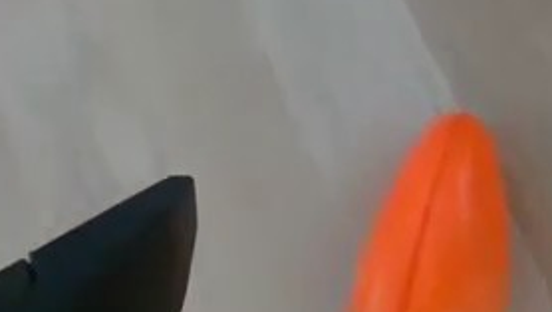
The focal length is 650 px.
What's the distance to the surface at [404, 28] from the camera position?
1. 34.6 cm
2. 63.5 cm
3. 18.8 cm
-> 3. 18.8 cm
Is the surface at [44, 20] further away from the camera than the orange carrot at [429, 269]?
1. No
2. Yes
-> 2. Yes
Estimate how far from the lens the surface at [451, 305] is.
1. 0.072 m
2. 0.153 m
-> 2. 0.153 m
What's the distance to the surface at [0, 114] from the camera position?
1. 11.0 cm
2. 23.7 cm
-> 2. 23.7 cm
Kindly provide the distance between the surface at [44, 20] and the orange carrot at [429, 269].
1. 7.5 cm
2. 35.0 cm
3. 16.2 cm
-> 3. 16.2 cm
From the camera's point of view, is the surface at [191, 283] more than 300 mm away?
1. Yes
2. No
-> 2. No
